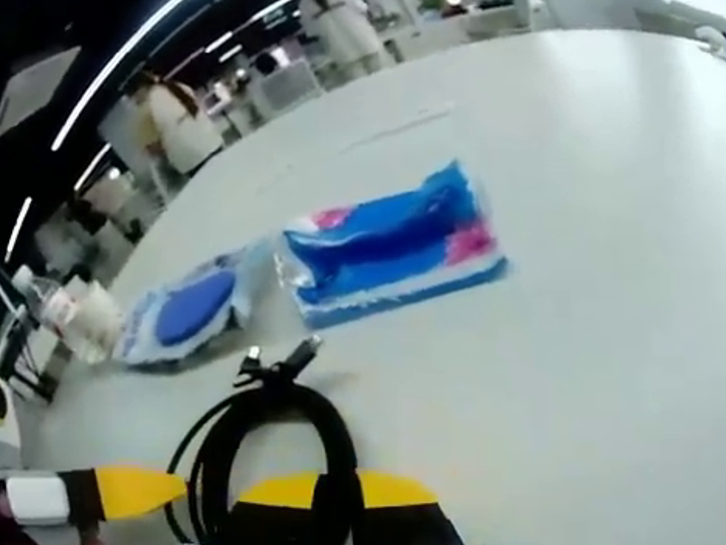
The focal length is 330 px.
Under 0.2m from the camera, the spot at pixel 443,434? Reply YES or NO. YES.
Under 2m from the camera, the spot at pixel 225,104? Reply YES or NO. NO.
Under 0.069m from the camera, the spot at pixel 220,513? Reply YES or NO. NO.
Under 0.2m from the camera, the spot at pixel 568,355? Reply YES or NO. YES.
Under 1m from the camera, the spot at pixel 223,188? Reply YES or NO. YES.
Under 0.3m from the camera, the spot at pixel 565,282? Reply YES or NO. YES.
